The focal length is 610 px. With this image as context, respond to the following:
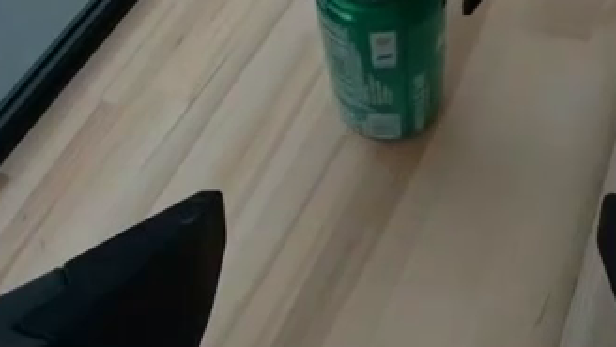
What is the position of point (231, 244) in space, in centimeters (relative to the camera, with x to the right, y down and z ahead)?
(-4.3, 4.0, 36.2)

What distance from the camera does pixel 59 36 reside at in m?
0.47

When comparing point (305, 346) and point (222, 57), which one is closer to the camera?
point (305, 346)

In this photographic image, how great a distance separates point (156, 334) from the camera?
0.274 feet

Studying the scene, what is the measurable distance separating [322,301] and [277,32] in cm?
20.2

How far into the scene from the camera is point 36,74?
459 mm

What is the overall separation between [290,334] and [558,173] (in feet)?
0.55

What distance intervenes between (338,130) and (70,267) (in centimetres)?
30.7

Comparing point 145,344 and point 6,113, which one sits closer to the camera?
point 145,344

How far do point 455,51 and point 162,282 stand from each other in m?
0.34

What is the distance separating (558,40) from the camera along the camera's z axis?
1.197ft

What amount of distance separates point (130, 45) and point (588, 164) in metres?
0.34

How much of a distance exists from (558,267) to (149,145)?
26.7 cm

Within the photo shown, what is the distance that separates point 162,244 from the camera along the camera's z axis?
0.08m

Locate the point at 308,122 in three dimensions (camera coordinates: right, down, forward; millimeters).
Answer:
(1, -33, 389)

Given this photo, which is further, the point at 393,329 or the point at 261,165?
the point at 261,165

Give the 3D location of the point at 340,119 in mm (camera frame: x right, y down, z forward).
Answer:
(21, -35, 384)

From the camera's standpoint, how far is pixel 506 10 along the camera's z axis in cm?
38.8

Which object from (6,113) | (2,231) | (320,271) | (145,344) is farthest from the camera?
(6,113)

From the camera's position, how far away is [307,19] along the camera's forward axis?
43.4cm

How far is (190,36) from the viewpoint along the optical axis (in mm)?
458

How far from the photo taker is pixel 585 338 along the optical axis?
24.4cm

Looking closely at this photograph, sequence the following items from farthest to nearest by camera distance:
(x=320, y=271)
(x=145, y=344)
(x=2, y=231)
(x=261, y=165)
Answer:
(x=2, y=231) > (x=261, y=165) > (x=320, y=271) > (x=145, y=344)
